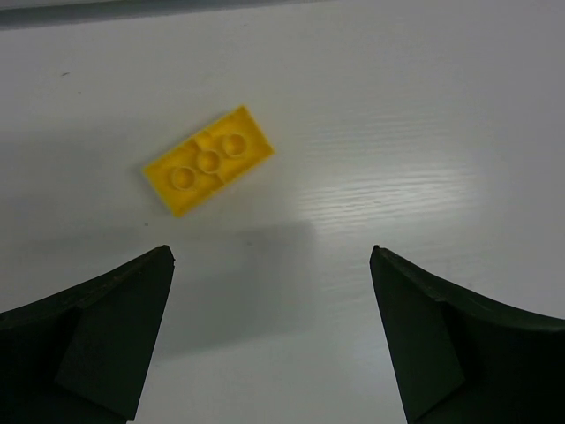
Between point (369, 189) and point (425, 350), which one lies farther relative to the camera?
point (369, 189)

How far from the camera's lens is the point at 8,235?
0.189 metres

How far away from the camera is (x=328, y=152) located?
21.0 centimetres

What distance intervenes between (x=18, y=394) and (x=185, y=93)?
0.167 meters

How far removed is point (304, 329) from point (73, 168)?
0.163m

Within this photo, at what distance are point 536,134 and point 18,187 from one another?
31.7cm

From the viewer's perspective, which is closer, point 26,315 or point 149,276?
point 26,315

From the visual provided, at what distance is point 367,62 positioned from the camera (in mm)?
209

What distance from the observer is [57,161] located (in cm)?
19.0

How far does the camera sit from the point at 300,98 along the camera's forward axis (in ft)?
0.674

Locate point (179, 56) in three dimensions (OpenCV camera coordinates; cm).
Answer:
(-6.0, -8.9, 19.5)

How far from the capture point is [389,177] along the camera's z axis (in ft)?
0.707

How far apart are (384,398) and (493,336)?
0.190 metres

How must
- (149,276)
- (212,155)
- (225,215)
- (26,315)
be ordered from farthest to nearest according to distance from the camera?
1. (225,215)
2. (212,155)
3. (149,276)
4. (26,315)

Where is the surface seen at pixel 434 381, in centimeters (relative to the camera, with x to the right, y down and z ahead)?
(3.8, 4.4, 8.9)

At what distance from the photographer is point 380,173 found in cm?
21.4

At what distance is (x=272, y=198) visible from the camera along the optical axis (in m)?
0.207

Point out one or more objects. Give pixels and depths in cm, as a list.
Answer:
- yellow lego brick (209,161): 18.1 cm
